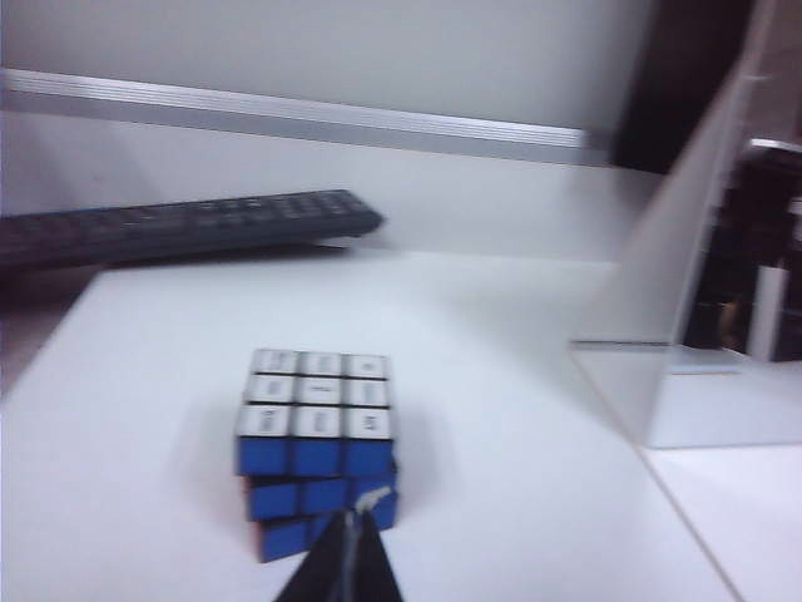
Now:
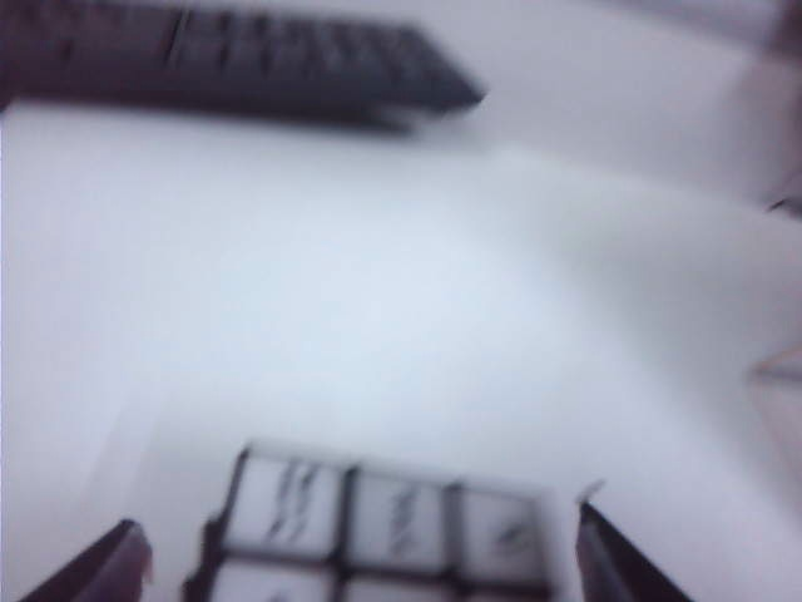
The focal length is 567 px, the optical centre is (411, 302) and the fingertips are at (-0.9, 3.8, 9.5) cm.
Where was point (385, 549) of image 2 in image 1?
[316, 370]
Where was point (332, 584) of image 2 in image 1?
[295, 378]
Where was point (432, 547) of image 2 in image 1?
[336, 369]
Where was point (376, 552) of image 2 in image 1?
[313, 371]
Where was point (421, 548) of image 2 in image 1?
[331, 370]
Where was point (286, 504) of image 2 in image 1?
[274, 361]
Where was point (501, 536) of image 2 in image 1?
[366, 366]
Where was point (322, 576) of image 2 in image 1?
[291, 377]
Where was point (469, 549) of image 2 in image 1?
[352, 369]
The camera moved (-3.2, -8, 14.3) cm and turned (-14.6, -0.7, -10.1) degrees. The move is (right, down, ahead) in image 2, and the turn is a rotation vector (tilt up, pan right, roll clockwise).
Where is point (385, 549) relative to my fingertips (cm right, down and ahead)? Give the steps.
Same point in image 1: (316, 370)
Lens distortion: small
Corrected for the turn = (316, 370) rotated by (14.6, 0.7, 10.1) degrees = (325, 208)
Shift in y = 208 − 549 = -341 px
Pixels from centre = 208 − 302 = -94 px
Depth = (focal length × move down − pixels from centre × move ahead) / shift = (567 × (-8) − (-94) × 14.3) / (-341) = (-4536 − (-1344.2)) / (-341) = -3191.8 / (-341) = 9.4 cm
Right of the camera = (x − centre x) × depth / focal length = (385 − 411) × 9.4 / 567 = -0.4 cm
Down from the camera = (y − centre y) × depth / focal length = (549 − 302) × 9.4 / 567 = 4.1 cm
From the fingertips = (right, down, depth) − fingertips = (-0.4, 4.1, 9.4) − (-0.9, 3.8, 9.5) = (0.5, 0.3, -0.1) cm
Between the fingers? yes
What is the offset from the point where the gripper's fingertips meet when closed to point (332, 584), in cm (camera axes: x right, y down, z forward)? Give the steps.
Same point in image 1: (295, 378)
Lens distortion: small
Corrected for the turn = (295, 378) rotated by (14.6, 0.7, 10.1) degrees = (303, 212)
Shift in y = 212 − 584 = -372 px
Pixels from centre = 212 − 302 = -90 px
Depth = (focal length × move down − pixels from centre × move ahead) / shift = (567 × (-8) − (-90) × 14.3) / (-372) = (-4536 − (-1287)) / (-372) = -3249 / (-372) = 8.7 cm
Right of the camera = (x − centre x) × depth / focal length = (332 − 411) × 8.7 / 567 = -1.2 cm
Down from the camera = (y − centre y) × depth / focal length = (584 − 302) × 8.7 / 567 = 4.3 cm
From the fingertips = (right, down, depth) − fingertips = (-1.2, 4.3, 8.7) − (-0.9, 3.8, 9.5) = (-0.3, 0.5, -0.8) cm
Between the fingers? yes
